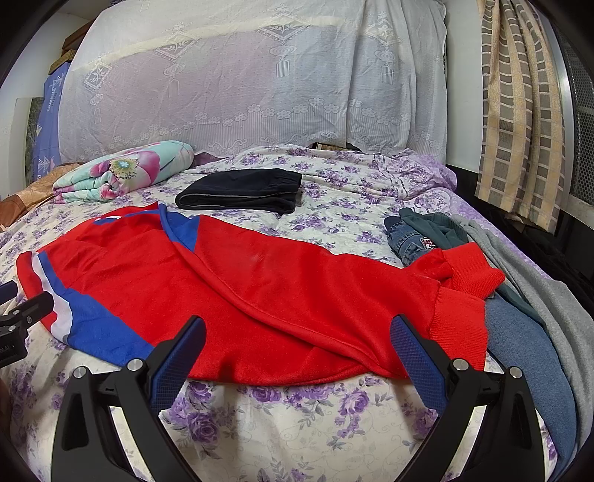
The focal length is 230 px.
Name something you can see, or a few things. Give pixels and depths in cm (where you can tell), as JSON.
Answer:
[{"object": "grey garment", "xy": [538, 289]}, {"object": "ribbed cuffs", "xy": [464, 297], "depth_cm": 15.4}]

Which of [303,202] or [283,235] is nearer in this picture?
[283,235]

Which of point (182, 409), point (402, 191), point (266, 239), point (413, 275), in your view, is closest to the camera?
point (182, 409)

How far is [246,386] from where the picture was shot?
0.406ft

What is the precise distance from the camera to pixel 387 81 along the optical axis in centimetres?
61.5

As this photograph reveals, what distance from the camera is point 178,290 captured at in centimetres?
19.0

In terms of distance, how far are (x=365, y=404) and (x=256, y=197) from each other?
0.402 m

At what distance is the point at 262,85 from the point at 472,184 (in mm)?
815

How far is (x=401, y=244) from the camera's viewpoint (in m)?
0.292

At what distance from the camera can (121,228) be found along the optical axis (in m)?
0.283

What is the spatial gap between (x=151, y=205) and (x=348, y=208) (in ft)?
1.291

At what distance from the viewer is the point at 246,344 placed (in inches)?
5.98

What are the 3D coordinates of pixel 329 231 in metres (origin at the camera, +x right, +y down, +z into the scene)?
(0.050, -0.035, 0.369)

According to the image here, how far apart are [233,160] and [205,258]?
0.612 m

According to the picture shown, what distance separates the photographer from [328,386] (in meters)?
0.133

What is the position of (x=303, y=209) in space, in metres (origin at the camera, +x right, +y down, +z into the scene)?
(0.010, -0.088, 0.459)

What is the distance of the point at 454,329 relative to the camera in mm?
135

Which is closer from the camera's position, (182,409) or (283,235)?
(182,409)
